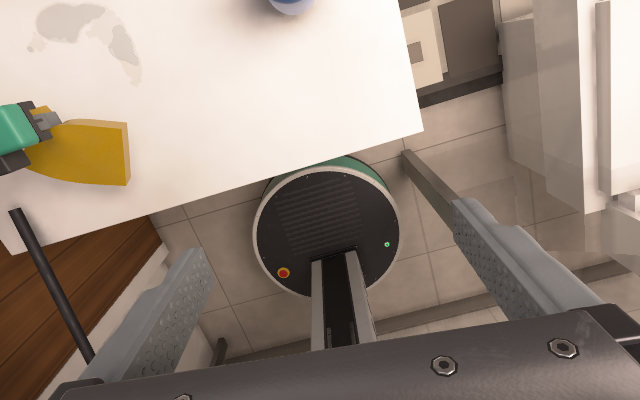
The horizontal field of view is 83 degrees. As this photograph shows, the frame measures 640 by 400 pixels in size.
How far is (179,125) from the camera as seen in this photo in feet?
2.025

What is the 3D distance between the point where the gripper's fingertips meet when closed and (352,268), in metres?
1.131

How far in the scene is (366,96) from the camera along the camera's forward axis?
1.985 feet

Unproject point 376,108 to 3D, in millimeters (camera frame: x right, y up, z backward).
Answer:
(95, 155, -613)

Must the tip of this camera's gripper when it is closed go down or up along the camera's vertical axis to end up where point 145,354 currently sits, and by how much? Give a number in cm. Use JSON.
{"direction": "down", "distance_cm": 2.8}

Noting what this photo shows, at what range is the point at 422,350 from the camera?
0.229 ft

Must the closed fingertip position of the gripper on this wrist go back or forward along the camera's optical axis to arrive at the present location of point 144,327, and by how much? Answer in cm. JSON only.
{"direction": "back", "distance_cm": 4.7}

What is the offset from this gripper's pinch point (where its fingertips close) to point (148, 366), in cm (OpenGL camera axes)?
(-5.5, -3.1, 5.3)

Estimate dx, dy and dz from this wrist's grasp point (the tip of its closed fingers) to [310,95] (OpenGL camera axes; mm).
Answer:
(-19, 193, -439)

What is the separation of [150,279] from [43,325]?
0.585 m

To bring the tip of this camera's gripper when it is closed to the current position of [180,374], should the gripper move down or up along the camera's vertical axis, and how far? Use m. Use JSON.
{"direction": "down", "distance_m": 0.018}

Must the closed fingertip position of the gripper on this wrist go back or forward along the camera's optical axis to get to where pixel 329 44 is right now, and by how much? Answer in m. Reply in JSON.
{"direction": "forward", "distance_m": 0.411}

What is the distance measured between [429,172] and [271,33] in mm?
815

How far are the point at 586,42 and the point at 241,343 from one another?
6.096 feet

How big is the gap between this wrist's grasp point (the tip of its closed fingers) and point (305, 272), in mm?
1292

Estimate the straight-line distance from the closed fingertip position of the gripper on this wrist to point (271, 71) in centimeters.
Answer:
48.8

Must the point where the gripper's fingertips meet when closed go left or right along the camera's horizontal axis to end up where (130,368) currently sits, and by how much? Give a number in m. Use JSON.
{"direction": "left", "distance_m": 0.057}

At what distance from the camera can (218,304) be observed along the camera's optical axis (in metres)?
1.804

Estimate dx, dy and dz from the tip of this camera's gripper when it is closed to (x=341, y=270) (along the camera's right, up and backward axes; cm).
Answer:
(7.2, -22.9, -111.2)

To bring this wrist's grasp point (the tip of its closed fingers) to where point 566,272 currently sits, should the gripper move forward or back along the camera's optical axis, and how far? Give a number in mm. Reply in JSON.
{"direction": "back", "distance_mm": 64}
